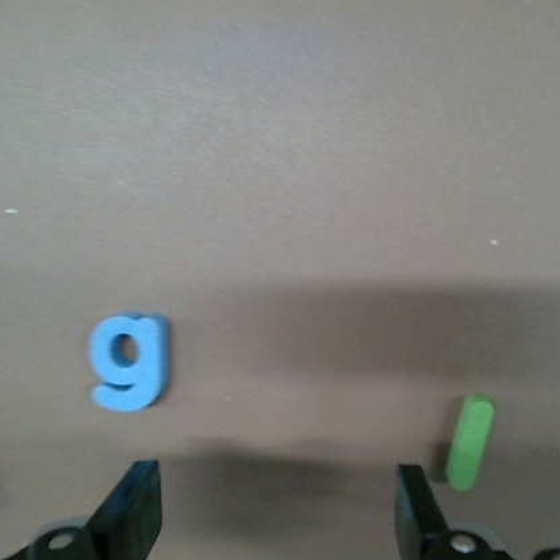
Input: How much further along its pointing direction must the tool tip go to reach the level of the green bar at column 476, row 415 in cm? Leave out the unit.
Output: 1.2
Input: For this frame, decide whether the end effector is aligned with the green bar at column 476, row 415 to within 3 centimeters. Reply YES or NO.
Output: NO
